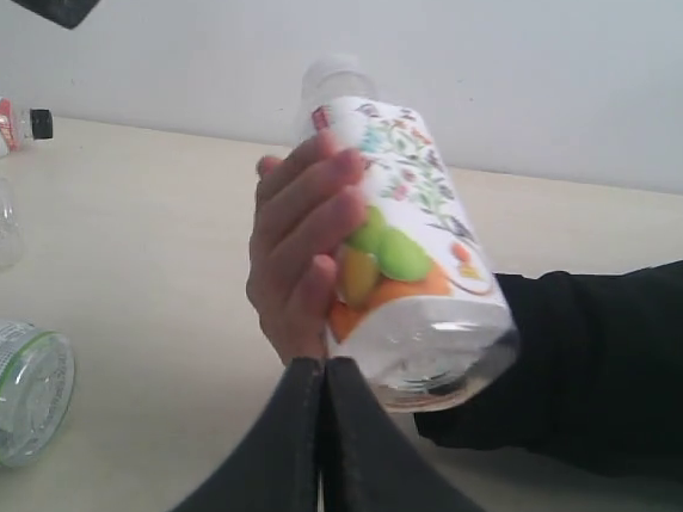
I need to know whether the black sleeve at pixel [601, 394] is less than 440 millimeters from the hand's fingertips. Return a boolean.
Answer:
True
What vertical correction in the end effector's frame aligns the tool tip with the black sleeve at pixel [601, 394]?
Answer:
89 millimeters down
